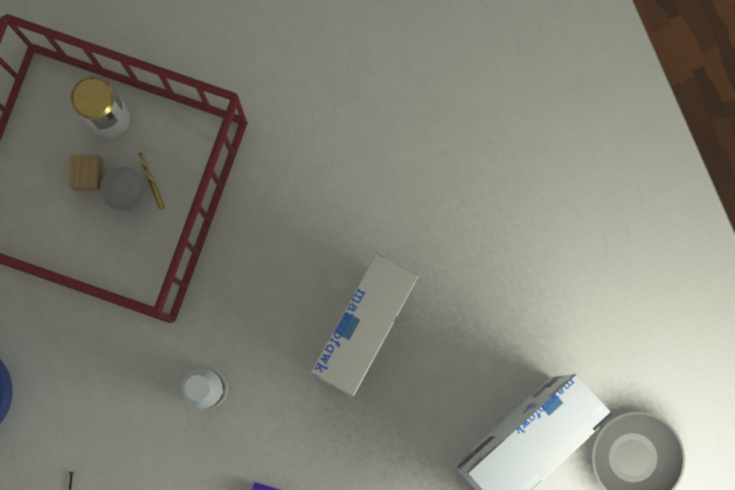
Input: Can you estimate how far the box located at (535,436) is from the block located at (86,172)? Give it in meters. No need to be exact.
Output: about 0.7 metres
Input: From the camera's viewpoint, is the spot at pixel (214,8) closer in than the box located at (535,436)? True or false?
Output: false
Input: In this image, is the can located at (100,107) over 3.7 metres away from the camera? True or false?
Output: false
Input: Quick check: how far is the spot at pixel (214,8) from the spot at pixel (108,308)? Give it in meters. No need to be exact.
Output: about 0.4 metres
Input: What's the distance to the block located at (86,172) from the camera position? Give it in meters. No need to be exact.
Output: about 1.8 metres
Input: distance from camera to the spot at pixel (266,269)? Give it in meters. No need to be exact.
Output: about 1.9 metres
Input: Find the depth of the spot at pixel (540,388). Give it in meters. No need to be exact.
Output: about 1.8 metres
